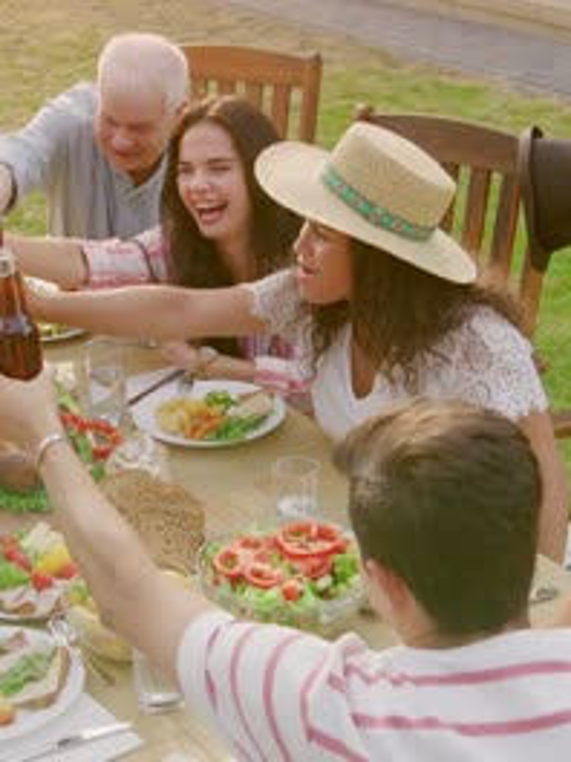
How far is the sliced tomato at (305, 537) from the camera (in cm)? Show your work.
Opposite edges: (273, 543), (342, 534)
Actual span ≈ 14.1 cm
Span in pixels = √((342 − 273)² + (543 − 534)²) = 70 px
Focal length ≈ 1450 px
Distance from the camera = focal length × actual span ÷ span in pixels = 1450 × 14.1 ÷ 70 = 292.1 cm
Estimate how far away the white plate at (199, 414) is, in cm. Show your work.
Opposite edges: (132, 414), (286, 414)
Actual span ≈ 39.1 cm
Span in pixels = 286 − 132 = 154 px
Distance from the camera = focal length × actual span ÷ span in pixels = 1450 × 39.1 ÷ 154 = 368.1 cm
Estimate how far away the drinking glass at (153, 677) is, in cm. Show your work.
Opposite edges: (135, 650), (156, 711)
Actual span ≈ 11.5 cm
Span in pixels = √((156 − 135)² + (711 − 650)²) = 65 px
Distance from the camera = focal length × actual span ÷ span in pixels = 1450 × 11.5 ÷ 65 = 256.5 cm
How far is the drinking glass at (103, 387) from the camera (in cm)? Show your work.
Opposite edges: (104, 338), (106, 421)
Actual span ≈ 20.4 cm
Span in pixels = √((106 − 104)² + (421 − 338)²) = 83 px
Distance from the camera = focal length × actual span ÷ span in pixels = 1450 × 20.4 ÷ 83 = 356.4 cm
